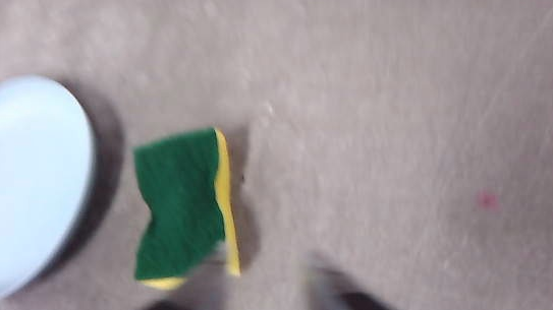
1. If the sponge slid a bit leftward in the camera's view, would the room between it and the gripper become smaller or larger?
Larger.
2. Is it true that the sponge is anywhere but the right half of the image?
Yes.
